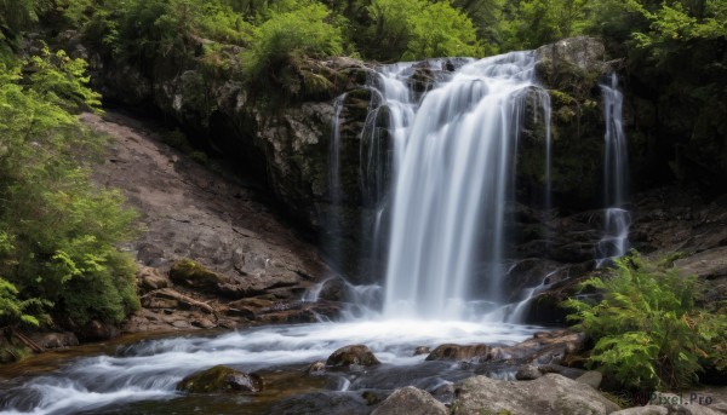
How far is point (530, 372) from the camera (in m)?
6.672
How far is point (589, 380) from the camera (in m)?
6.062
